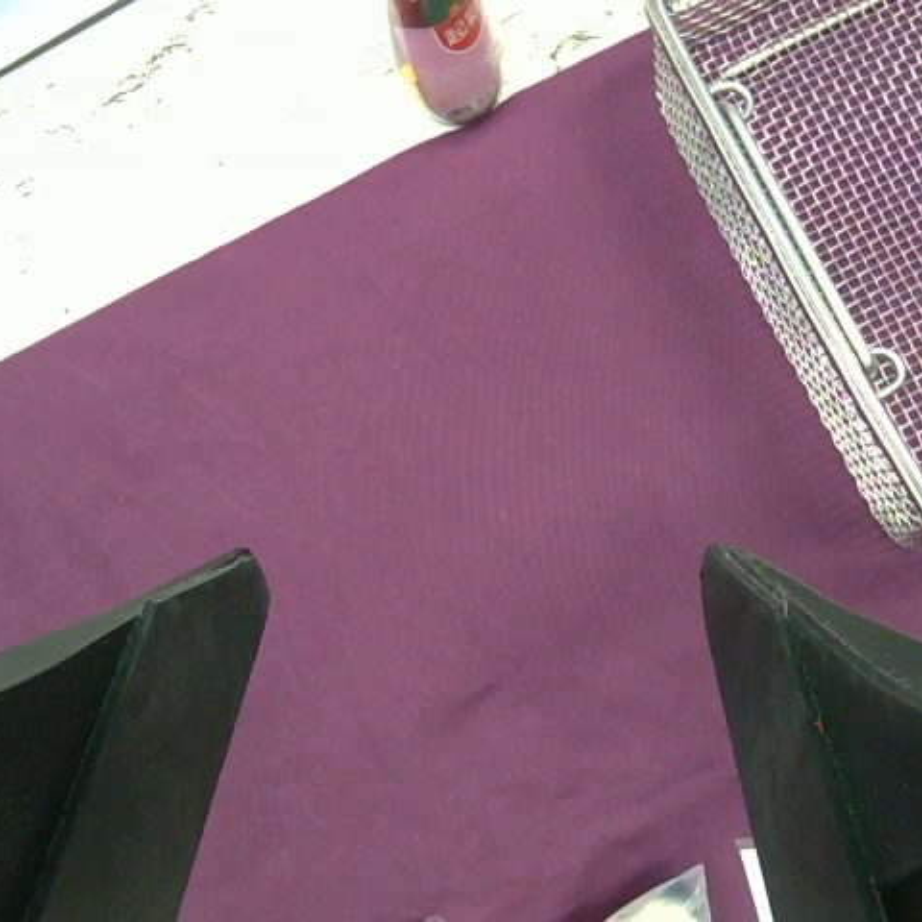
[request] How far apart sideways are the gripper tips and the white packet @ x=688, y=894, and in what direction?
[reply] Right by 0.070 metres
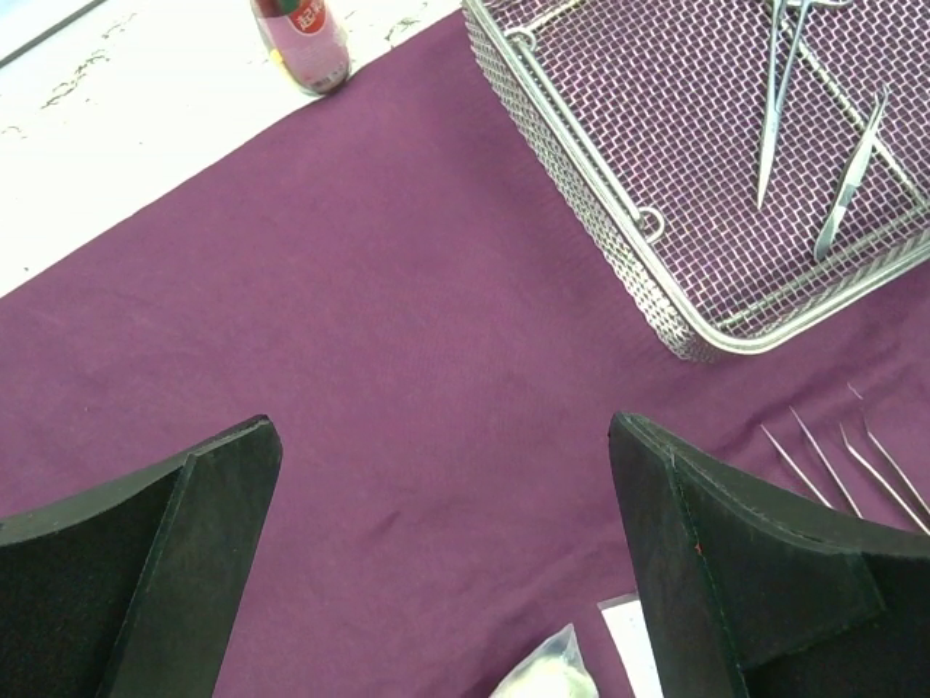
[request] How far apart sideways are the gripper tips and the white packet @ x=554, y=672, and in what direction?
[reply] Right by 0.046 metres
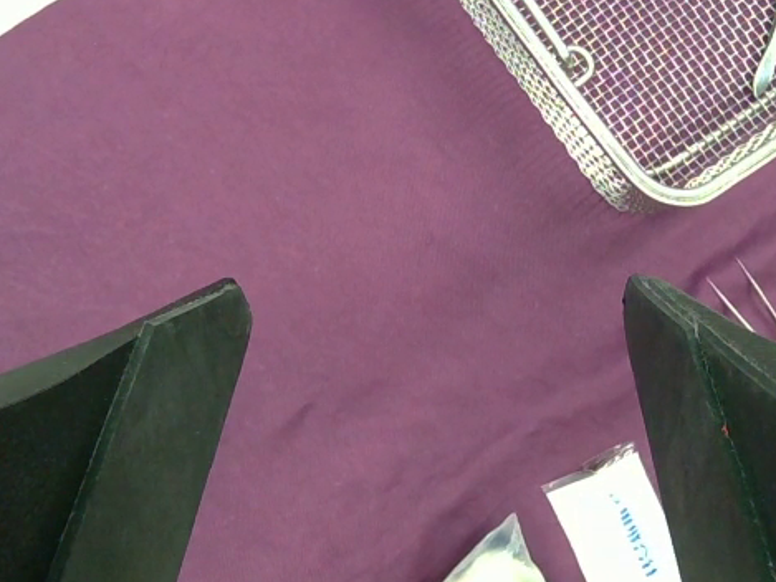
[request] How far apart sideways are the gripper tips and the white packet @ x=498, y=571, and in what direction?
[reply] Right by 0.021 metres
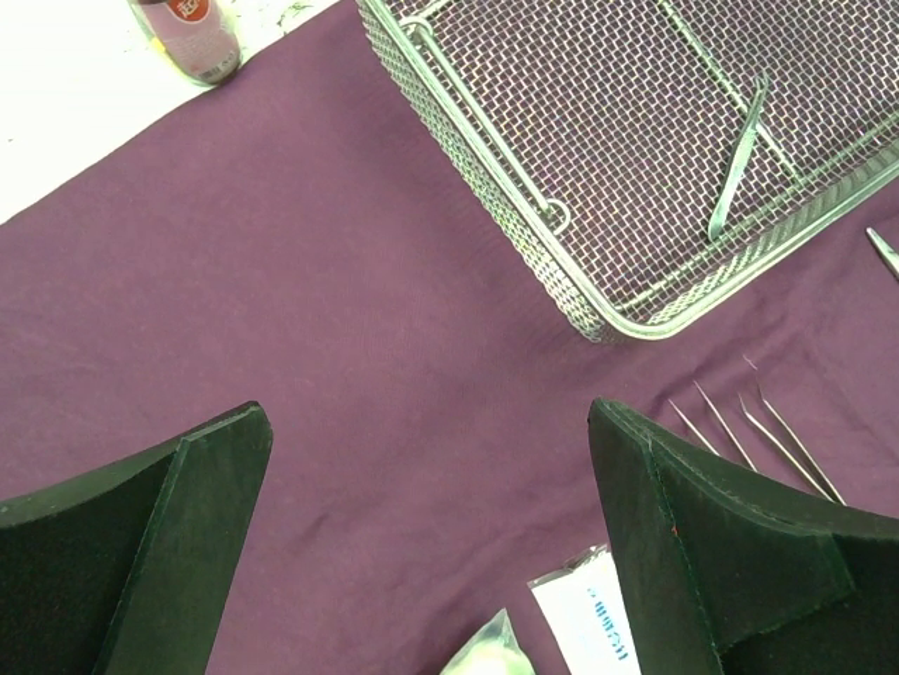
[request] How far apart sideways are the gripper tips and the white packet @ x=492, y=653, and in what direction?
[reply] Right by 0.025 metres
